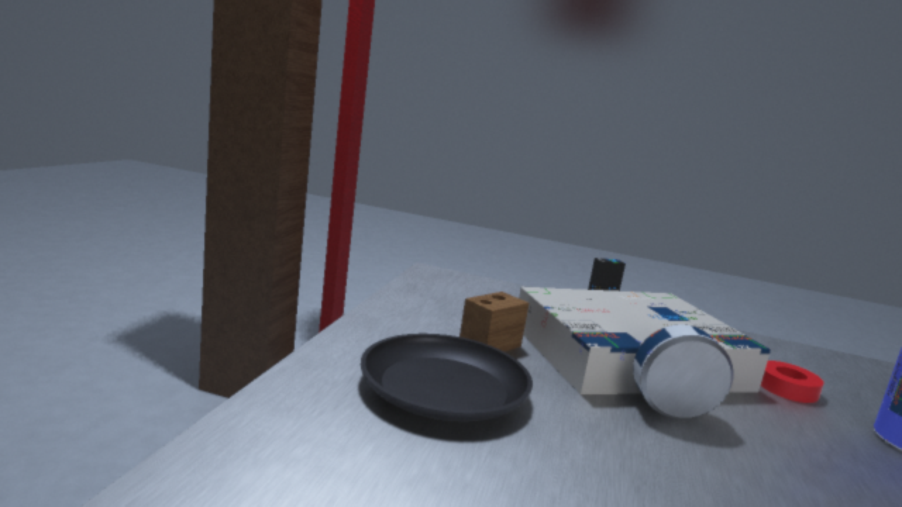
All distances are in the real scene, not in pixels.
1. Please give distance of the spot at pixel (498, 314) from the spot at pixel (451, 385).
10.6 cm.
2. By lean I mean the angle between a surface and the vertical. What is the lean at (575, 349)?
0°.
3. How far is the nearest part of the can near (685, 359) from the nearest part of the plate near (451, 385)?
10.0 cm.
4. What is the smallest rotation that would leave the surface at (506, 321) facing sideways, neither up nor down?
0°.
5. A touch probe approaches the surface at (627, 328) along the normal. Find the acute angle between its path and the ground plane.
90°.
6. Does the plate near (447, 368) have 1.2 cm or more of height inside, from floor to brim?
Yes.
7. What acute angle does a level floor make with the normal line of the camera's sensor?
15°.
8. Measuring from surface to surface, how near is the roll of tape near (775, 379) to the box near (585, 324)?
1.6 cm.
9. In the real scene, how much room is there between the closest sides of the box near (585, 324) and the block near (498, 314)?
1.6 cm.
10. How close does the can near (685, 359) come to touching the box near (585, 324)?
0.6 cm.
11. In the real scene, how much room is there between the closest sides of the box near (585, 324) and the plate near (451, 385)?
5.5 cm.
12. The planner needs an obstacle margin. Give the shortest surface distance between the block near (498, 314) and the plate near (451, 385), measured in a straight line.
1.2 cm.
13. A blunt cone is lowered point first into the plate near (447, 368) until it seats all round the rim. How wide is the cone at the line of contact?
15.1 cm.
